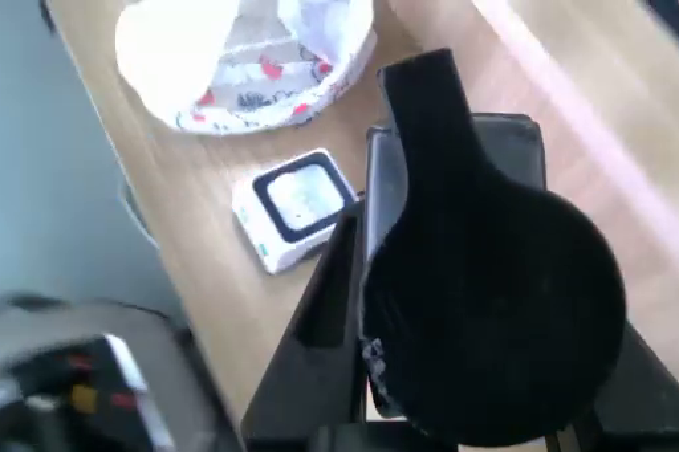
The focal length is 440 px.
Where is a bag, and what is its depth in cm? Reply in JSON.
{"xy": [238, 65], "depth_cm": 57.5}
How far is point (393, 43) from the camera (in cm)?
70.4
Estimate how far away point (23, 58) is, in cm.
122.4
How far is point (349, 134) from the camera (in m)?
0.597
